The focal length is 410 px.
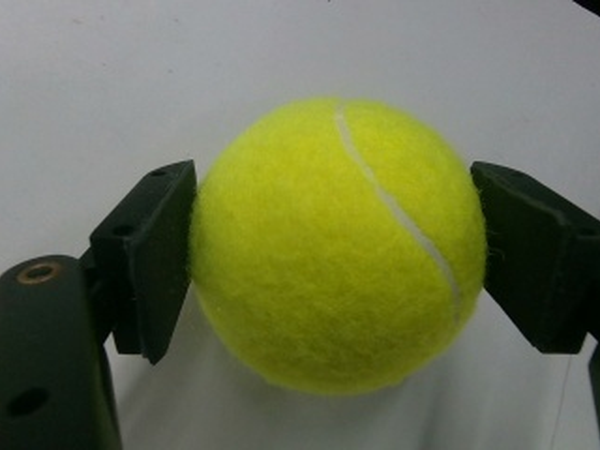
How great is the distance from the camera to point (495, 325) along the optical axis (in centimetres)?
13.7

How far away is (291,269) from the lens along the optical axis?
0.078 m

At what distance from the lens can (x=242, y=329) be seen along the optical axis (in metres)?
0.084

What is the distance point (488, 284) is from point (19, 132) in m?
0.145

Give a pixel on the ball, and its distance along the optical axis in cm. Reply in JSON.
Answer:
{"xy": [340, 244], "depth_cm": 7.5}

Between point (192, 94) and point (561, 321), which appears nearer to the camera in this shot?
point (561, 321)

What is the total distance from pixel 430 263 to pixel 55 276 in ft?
0.224

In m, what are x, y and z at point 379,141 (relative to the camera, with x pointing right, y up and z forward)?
(0.016, 0.017, 0.083)

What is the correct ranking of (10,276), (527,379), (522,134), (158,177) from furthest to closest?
1. (522,134)
2. (527,379)
3. (158,177)
4. (10,276)

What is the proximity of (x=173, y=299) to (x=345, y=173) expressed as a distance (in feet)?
0.157

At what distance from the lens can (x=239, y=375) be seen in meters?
0.113

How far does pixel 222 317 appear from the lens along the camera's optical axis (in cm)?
8.8

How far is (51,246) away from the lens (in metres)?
0.116

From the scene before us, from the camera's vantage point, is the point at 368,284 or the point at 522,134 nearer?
the point at 368,284

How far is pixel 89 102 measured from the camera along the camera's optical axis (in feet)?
0.454

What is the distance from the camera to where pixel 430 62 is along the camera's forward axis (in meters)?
0.186

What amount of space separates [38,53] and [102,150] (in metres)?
0.046

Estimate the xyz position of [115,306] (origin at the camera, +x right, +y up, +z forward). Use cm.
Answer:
(-3.5, -1.6, 7.8)
